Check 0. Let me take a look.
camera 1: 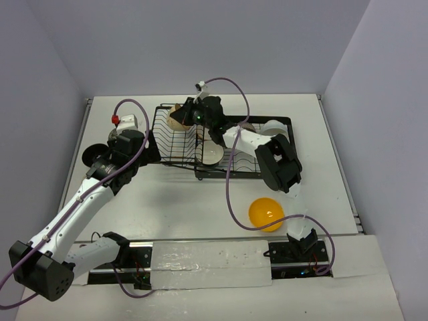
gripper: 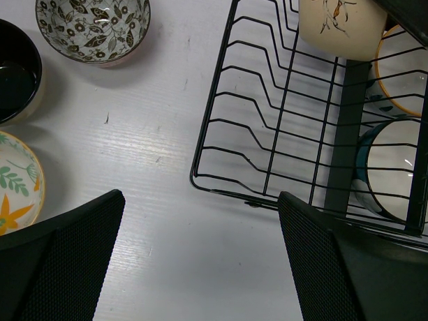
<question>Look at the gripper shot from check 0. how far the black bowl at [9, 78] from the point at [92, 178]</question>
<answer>0.148 m.</answer>
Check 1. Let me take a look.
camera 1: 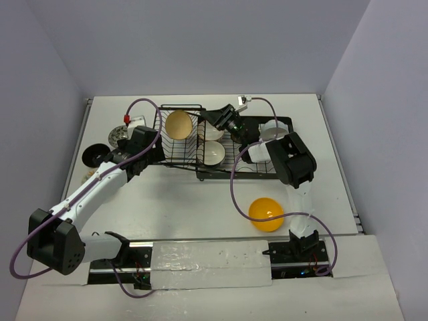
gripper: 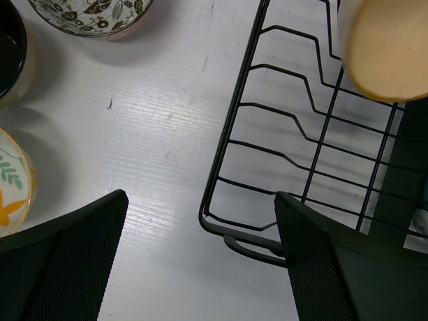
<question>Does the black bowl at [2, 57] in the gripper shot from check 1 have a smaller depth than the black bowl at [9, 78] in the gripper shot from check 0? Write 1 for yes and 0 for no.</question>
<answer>1</answer>
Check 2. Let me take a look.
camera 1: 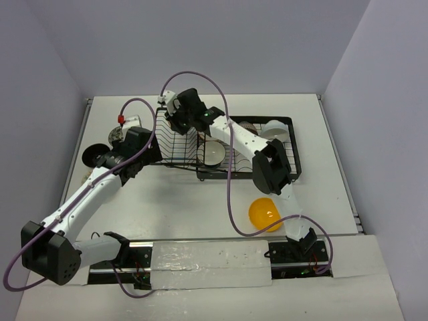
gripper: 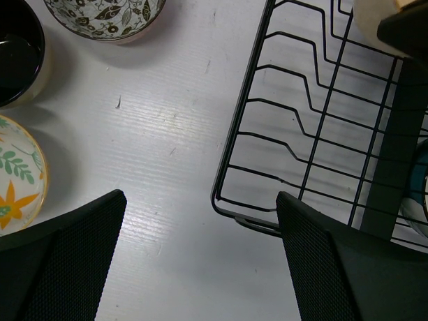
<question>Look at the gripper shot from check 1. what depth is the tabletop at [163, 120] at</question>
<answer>0.285 m.</answer>
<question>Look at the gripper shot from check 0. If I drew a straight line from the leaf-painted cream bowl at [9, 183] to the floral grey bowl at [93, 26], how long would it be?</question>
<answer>0.211 m.</answer>
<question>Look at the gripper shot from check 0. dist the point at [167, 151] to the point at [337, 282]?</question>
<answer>0.280 m.</answer>
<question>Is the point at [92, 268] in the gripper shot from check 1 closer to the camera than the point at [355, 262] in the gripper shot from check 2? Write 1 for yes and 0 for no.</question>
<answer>0</answer>
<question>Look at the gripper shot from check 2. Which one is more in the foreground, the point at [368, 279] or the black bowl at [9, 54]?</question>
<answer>The point at [368, 279].</answer>
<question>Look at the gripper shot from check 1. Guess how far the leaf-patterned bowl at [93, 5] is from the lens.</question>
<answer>0.271 m.</answer>
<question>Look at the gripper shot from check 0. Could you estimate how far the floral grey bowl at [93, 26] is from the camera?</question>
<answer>0.332 m.</answer>
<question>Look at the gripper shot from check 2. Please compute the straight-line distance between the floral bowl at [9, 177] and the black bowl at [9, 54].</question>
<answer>0.130 m.</answer>
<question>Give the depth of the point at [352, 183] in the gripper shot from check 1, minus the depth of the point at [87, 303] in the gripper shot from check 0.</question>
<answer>0.186 m.</answer>
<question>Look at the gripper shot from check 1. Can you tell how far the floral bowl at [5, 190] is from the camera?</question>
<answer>0.272 m.</answer>
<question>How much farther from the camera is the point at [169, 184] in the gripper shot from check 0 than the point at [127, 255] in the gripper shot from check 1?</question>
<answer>0.048 m.</answer>
